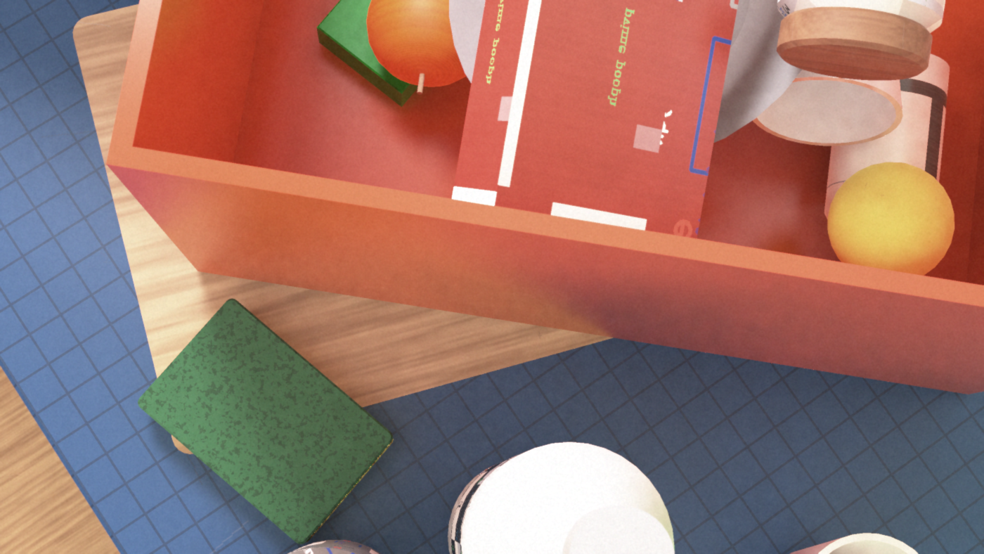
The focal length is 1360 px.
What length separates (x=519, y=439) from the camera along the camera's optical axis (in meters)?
0.685

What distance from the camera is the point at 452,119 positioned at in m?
0.707

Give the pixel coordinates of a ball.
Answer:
[891, 219]

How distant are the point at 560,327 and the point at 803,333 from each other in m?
0.138

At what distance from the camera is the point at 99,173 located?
693 mm

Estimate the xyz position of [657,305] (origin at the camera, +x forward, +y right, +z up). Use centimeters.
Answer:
(58.3, 7.1, -1.2)

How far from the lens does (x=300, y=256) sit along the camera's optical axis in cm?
59.7

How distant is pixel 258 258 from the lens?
0.620m

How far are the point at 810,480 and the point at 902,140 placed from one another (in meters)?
0.176

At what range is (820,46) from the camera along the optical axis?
0.529m

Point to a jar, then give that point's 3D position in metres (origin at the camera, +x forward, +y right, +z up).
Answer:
(859,36), at (0.518, 0.140, 0.091)

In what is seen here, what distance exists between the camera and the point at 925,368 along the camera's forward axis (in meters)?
0.641

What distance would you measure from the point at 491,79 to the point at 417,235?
6.7 cm

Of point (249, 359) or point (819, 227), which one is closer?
point (249, 359)

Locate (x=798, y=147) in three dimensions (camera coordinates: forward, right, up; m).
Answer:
(0.717, 0.161, 0.068)

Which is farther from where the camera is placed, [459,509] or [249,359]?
[249,359]

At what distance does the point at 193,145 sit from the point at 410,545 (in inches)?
8.91

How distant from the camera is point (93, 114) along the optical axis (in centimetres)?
69.7
